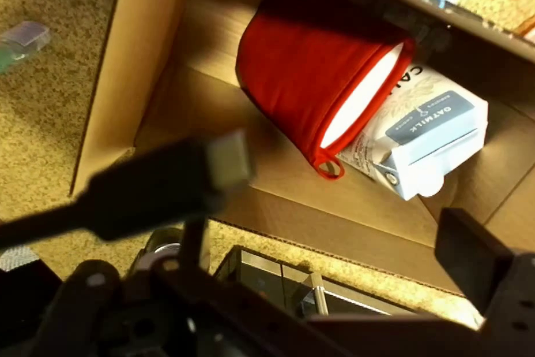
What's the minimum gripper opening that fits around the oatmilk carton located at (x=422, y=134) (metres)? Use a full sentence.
The span of the oatmilk carton located at (x=422, y=134) from edge to edge is 0.112 metres.

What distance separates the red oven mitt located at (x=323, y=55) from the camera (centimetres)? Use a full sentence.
Looking through the camera, the red oven mitt located at (x=323, y=55) is about 40.7 centimetres away.

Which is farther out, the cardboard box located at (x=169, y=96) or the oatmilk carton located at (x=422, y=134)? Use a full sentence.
In terms of distance to the camera, between the cardboard box located at (x=169, y=96) and the oatmilk carton located at (x=422, y=134) the larger belongs to the cardboard box.

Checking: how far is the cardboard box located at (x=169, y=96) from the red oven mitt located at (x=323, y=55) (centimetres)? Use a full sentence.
The real-world distance between the cardboard box located at (x=169, y=96) and the red oven mitt located at (x=323, y=55) is approximately 15.7 centimetres.

